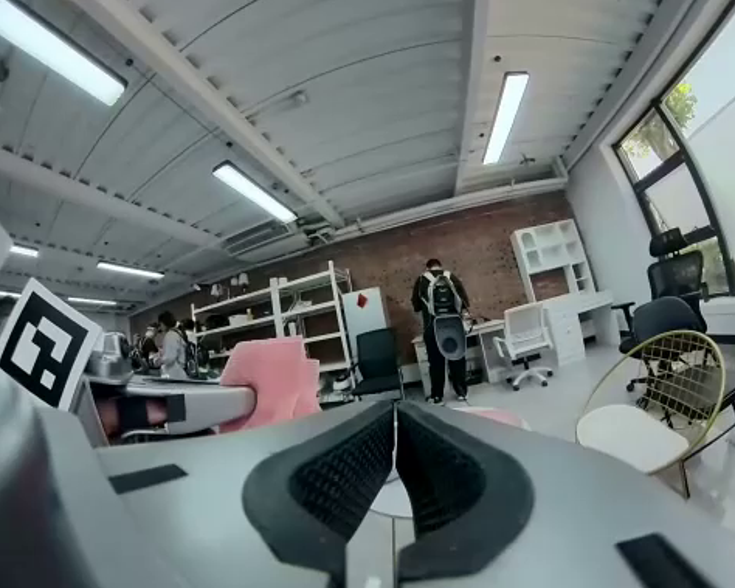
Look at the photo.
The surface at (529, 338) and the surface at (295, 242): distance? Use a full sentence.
The direct distance between the surface at (529, 338) and the surface at (295, 242) works out to 11.1 feet.
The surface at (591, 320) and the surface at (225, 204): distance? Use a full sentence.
The direct distance between the surface at (591, 320) and the surface at (225, 204) works out to 16.8 feet.
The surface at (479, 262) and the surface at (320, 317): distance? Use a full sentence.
The direct distance between the surface at (479, 262) and the surface at (320, 317) works out to 8.3 feet.
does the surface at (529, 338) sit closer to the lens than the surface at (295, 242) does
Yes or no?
yes
